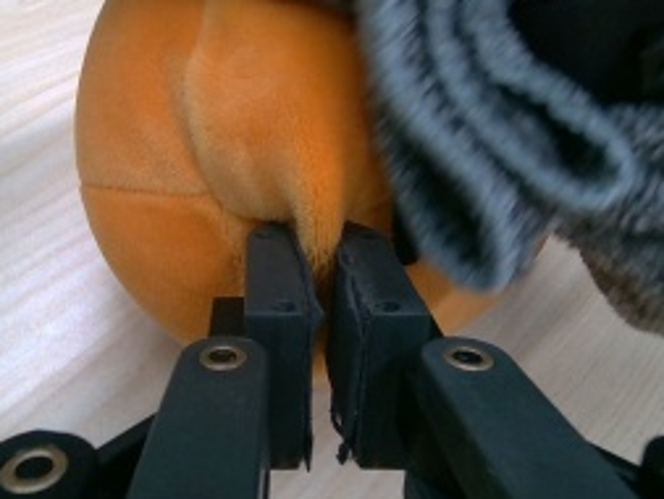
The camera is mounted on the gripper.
> Find out if the spot at column 261, row 208 is farther than 20 cm from the camera
A) Yes
B) No
B) No
> Guess how far the orange plush toy @ column 232, row 124 is from the lens.
A) 19.1 cm
B) 41.6 cm
C) 90.8 cm
D) 8.7 cm
D) 8.7 cm
> The spot at column 32, row 329: less than 7 cm from camera?
A) Yes
B) No
B) No
> Which is the more faraway one, the spot at column 263, row 337 or the spot at column 518, row 337?
A) the spot at column 518, row 337
B) the spot at column 263, row 337
A) the spot at column 518, row 337
> From this vantage point, how far off is the spot at column 269, row 145?
A) 8.7 cm
B) 15.2 cm
A) 8.7 cm
> what is distance of the spot at column 492, row 169 to the camera
A) 18.7 cm
B) 9.0 cm
C) 4.4 cm
B) 9.0 cm
